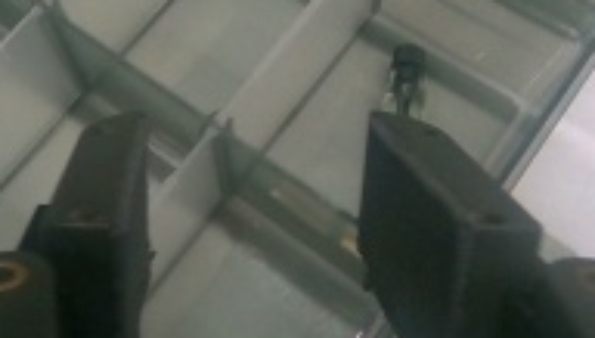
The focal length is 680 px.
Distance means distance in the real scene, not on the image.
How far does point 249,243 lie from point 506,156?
2.61 inches

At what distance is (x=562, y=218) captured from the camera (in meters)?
0.172

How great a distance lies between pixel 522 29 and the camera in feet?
0.613

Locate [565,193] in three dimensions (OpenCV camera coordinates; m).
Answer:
(0.063, 0.006, 0.174)

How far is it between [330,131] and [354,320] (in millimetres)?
47

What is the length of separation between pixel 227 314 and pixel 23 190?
6.1cm

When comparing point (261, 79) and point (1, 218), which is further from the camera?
point (1, 218)

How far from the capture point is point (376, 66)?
182mm

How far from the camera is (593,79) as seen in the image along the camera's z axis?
7.25 inches

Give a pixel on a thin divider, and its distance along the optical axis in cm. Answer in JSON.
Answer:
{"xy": [314, 26], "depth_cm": 14.8}

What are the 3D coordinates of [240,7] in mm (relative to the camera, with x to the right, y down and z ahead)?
(-16, -45, 186)

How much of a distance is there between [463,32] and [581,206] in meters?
0.052

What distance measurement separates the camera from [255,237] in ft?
0.537

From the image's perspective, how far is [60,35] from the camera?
0.485 feet

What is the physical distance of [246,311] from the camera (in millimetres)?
158

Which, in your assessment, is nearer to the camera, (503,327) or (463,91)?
(503,327)

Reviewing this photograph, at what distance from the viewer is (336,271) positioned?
16.1 cm
